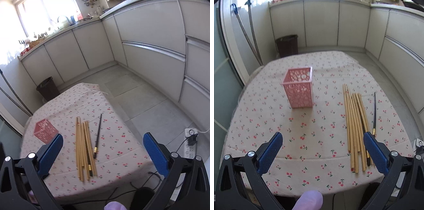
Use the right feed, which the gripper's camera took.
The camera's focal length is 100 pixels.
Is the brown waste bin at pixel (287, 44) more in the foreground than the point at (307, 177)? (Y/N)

N

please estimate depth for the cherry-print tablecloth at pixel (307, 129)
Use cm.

25.9 cm

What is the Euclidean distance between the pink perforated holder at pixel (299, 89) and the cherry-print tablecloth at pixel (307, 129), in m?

0.107 m

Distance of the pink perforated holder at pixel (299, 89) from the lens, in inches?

9.6 in

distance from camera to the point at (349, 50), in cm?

118.1 cm

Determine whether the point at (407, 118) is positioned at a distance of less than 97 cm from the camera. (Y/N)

Y

